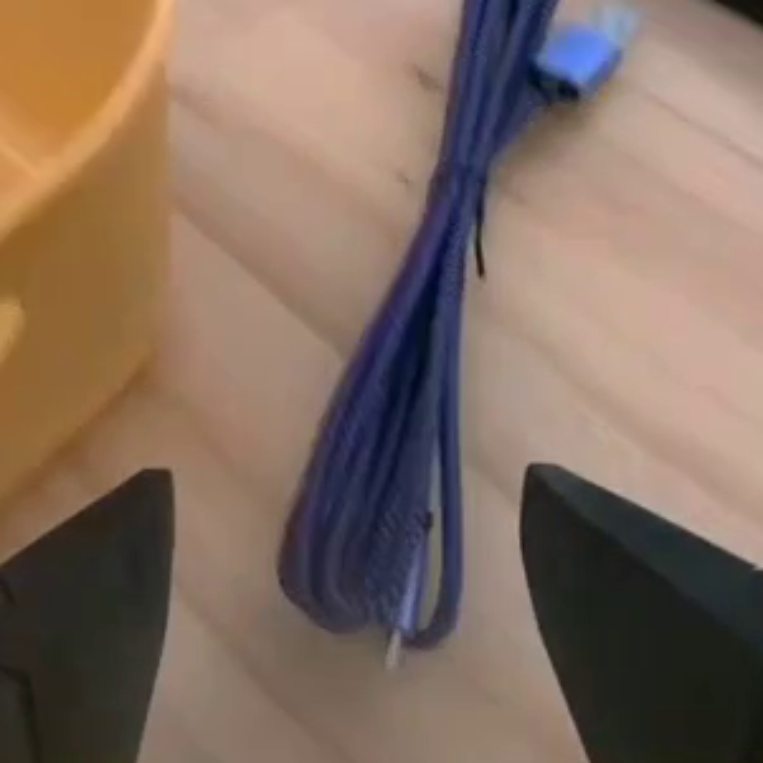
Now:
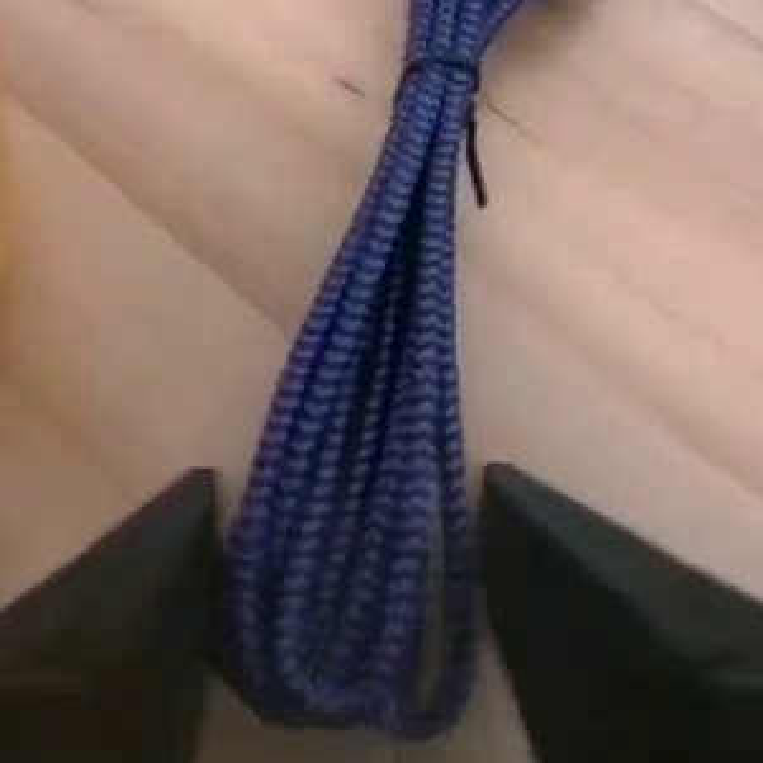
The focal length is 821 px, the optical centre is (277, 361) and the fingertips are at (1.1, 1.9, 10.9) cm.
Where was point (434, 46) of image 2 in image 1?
[454, 161]
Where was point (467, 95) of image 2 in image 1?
[477, 195]
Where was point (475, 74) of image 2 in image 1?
[484, 180]
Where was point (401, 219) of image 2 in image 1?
[423, 285]
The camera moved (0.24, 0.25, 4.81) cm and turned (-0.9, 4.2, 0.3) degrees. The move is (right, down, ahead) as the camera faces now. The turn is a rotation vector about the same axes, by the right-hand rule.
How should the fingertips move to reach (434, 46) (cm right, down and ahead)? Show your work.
Same point in image 1: (454, 161)
Lens distortion: small
Without the rotation = (454, 161) rotated by (0.9, -4.2, -0.3) degrees = (391, 149)
Shift in y = 149 - 46 = 103 px
Pixels from centre = 149 - 361 = -212 px
Depth = (focal length · move down - pixels from centre · move ahead) / shift = (821 · 0.25 - (-212) · 4.81) / 103 = (205.25 - (-1019.72)) / 103 = 1224.97 / 103 = 11.9 cm
Right of the camera = (x - centre x) · depth / focal length = (434 - 277) · 11.9 / 821 = 2.3 cm
Down from the camera = (y - centre y) · depth / focal length = (46 - 361) · 11.9 / 821 = -4.6 cm
From the fingertips = (right, down, depth) - fingertips = (2.3, -4.6, 11.9) - (1.1, 1.9, 10.9) = (1.2, -6.5, 1.0) cm
Between the fingers? no
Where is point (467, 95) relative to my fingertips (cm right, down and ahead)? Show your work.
Same point in image 1: (477, 195)
Lens distortion: small
Without the rotation = (477, 195) rotated by (0.9, -4.2, -0.3) degrees = (414, 183)
Shift in y = 183 - 95 = 88 px
Pixels from centre = 183 - 361 = -178 px
Depth = (focal length · move down - pixels from centre · move ahead) / shift = (821 · 0.25 - (-178) · 4.81) / 88 = (205.25 - (-856.18)) / 88 = 1061.43 / 88 = 12.1 cm
Right of the camera = (x - centre x) · depth / focal length = (467 - 277) · 12.1 / 821 = 2.8 cm
Down from the camera = (y - centre y) · depth / focal length = (95 - 361) · 12.1 / 821 = -3.9 cm
From the fingertips = (right, down, depth) - fingertips = (2.8, -3.9, 12.1) - (1.1, 1.9, 10.9) = (1.7, -5.8, 1.2) cm
Between the fingers? no
